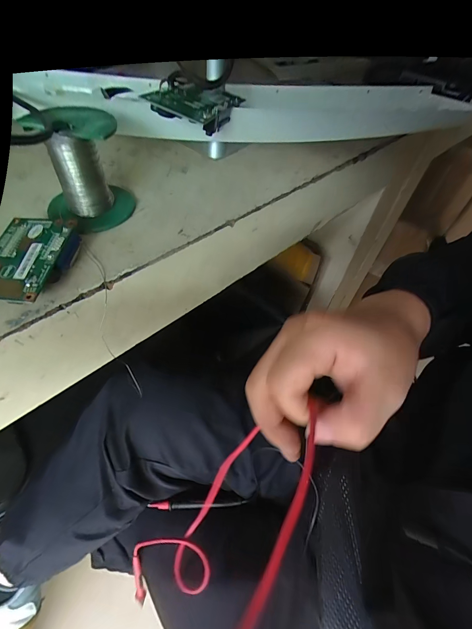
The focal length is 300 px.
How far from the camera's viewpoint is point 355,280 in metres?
0.712

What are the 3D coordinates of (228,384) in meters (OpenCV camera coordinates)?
(-0.009, 0.082, 0.352)

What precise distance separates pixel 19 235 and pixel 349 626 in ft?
1.284

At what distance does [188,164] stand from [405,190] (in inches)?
16.77

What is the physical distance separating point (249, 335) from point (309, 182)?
35.9 centimetres

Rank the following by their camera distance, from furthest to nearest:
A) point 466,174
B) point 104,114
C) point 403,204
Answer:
point 466,174 > point 403,204 > point 104,114

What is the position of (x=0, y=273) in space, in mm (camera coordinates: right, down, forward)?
(-152, -26, 193)

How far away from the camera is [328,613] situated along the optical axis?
9.91 inches

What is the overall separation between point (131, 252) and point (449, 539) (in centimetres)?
26.5

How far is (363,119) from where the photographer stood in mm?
288

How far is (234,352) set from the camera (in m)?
0.670

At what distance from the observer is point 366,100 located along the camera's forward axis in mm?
300

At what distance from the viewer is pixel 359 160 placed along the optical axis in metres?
0.348

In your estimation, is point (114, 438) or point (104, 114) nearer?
point (104, 114)

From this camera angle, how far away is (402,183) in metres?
0.513

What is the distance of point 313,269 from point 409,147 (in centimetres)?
25.0

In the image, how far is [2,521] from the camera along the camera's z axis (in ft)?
1.359

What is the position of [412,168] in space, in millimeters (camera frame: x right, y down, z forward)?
(291, -240, 494)

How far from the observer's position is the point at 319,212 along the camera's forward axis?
0.358 metres

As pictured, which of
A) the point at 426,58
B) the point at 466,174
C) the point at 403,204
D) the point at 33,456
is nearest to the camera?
the point at 426,58

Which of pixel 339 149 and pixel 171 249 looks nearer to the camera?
pixel 171 249

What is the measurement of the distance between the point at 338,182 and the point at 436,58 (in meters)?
0.177
